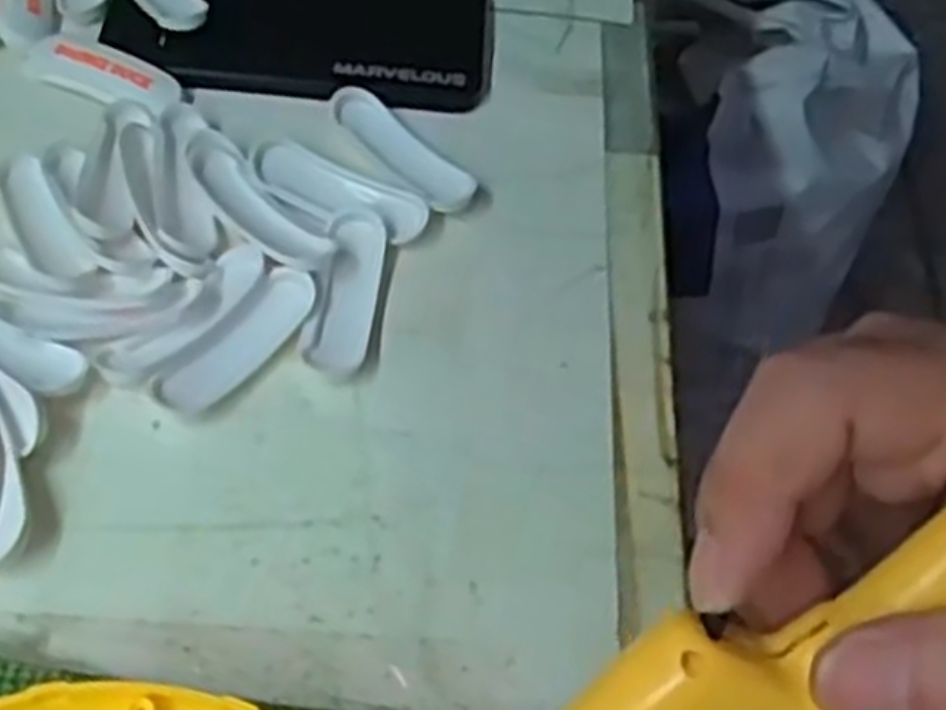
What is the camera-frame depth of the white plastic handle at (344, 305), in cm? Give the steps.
Opposite edges: (372, 212), (329, 377)
Actual span parallel to the image plane ≈ 6.1 cm
Span in pixels = √((372 - 329)² + (377 - 212)²) = 171 px
Focal length ≈ 1150 px
Depth = focal length · actual span / span in pixels = 1150 · 6.1 / 171 = 41.0 cm
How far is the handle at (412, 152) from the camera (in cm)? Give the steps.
Opposite edges: (333, 95), (469, 206)
Actual span parallel to the image plane ≈ 6.8 cm
Span in pixels = √((469 - 333)² + (206 - 95)²) = 176 px
Depth = focal length · actual span / span in pixels = 1150 · 6.8 / 176 = 44.4 cm
